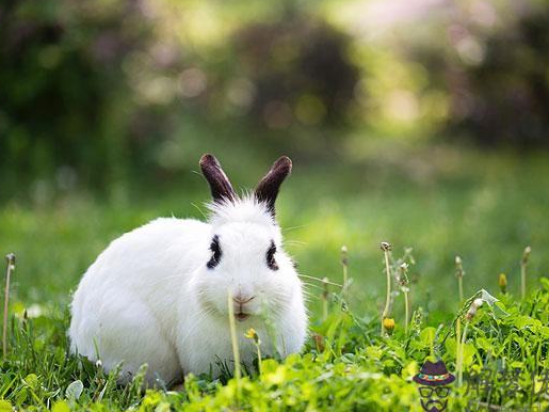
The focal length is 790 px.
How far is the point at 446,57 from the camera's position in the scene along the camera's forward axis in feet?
36.4

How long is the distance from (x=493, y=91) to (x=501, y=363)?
28.1 ft

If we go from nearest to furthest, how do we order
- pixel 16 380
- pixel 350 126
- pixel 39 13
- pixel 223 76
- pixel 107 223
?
pixel 16 380, pixel 107 223, pixel 39 13, pixel 223 76, pixel 350 126

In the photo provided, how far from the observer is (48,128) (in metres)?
8.60

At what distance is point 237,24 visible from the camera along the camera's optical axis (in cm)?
1172

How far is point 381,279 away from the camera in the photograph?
215 inches

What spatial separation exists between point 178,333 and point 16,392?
0.68m

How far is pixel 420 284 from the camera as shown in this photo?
5.05 metres

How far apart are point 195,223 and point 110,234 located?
2.88 m

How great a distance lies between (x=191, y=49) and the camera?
31.5ft

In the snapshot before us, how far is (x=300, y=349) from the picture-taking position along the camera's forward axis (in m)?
3.35

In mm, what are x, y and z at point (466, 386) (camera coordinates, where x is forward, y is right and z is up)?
(2624, 637, -600)

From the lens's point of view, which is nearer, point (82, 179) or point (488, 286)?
point (488, 286)

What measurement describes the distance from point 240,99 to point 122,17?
2.80 metres

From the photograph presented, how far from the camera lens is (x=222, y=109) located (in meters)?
10.7

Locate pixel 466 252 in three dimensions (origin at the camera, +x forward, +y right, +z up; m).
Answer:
(6.09, 1.48, -0.36)

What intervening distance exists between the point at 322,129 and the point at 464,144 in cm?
209

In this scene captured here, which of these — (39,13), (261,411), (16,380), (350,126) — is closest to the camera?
(261,411)

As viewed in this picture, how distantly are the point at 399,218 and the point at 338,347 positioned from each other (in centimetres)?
442

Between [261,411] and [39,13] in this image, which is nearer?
[261,411]

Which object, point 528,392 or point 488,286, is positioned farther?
point 488,286

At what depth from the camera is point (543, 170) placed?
9384 millimetres

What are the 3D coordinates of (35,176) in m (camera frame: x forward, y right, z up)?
(8.18, -2.48, 0.30)
